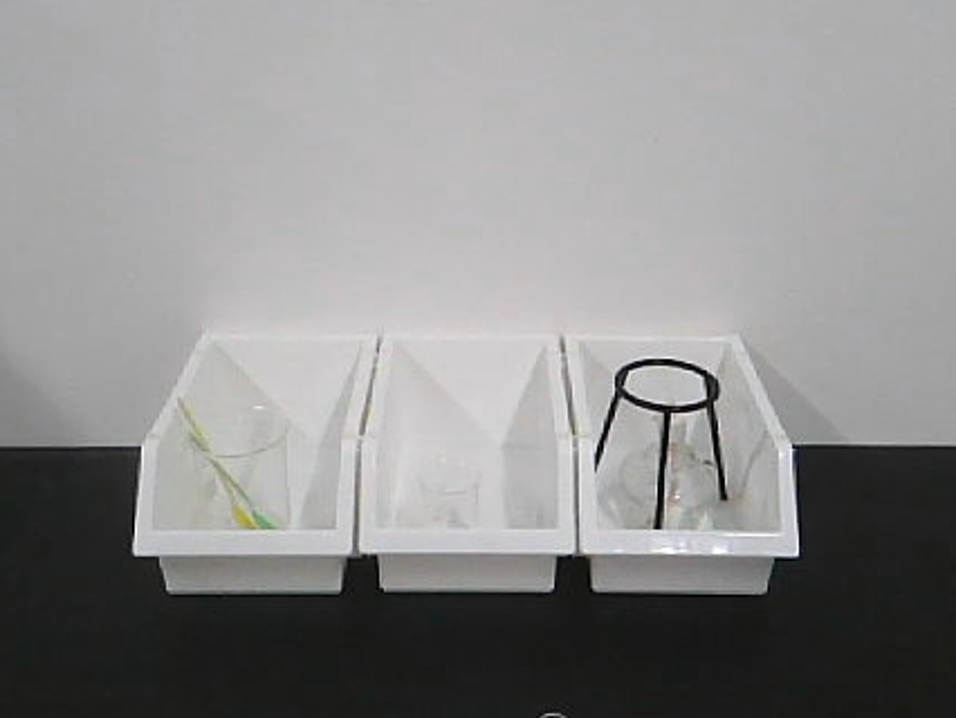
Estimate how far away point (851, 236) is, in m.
0.935
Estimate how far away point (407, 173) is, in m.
0.910
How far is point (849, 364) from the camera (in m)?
0.981
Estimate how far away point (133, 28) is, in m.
0.865
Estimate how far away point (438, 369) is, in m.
0.967
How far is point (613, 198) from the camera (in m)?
0.915
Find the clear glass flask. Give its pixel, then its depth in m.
(690, 463), 0.881 m
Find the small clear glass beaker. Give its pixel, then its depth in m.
(452, 485), 0.933 m
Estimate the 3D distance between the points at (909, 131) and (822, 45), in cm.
10.6
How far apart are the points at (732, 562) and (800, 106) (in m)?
0.368
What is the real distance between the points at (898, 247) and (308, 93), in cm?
51.2
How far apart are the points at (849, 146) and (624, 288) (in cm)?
21.5
